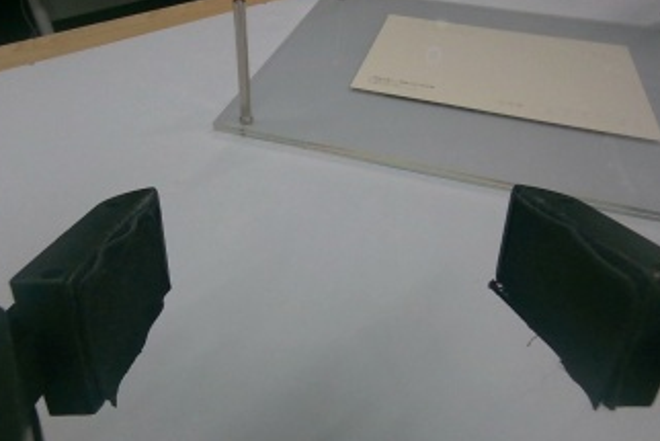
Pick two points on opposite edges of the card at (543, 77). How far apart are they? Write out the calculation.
Real span ≈ 19.0 cm
Edge pixels: (372, 49), (644, 94)
Apparent span = √((644 − 372)² + (94 − 49)²) = 276 px
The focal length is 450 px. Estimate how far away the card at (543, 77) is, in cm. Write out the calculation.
Distance = focal length × real span ÷ apparent span = 450 × 19.0 ÷ 276 = 31.0 cm
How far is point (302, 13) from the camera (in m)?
0.391
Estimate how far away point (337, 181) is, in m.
0.228
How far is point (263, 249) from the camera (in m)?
0.194
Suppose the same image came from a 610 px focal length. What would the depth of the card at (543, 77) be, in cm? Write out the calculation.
Distance = focal length × real span ÷ apparent span = 610 × 19.0 ÷ 276 = 42.0 cm
